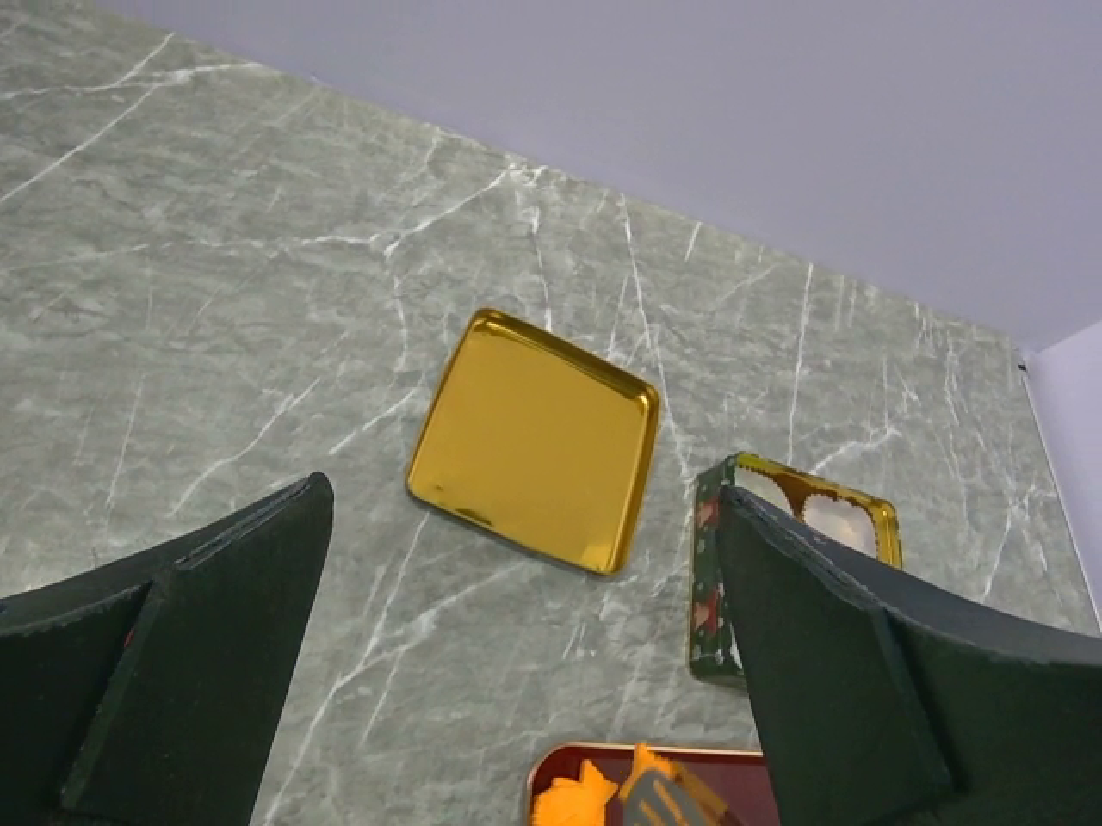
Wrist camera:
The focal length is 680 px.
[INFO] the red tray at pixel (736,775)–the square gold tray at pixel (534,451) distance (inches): 10.8
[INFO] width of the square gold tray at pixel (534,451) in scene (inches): 7.0
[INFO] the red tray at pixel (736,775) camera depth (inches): 18.7
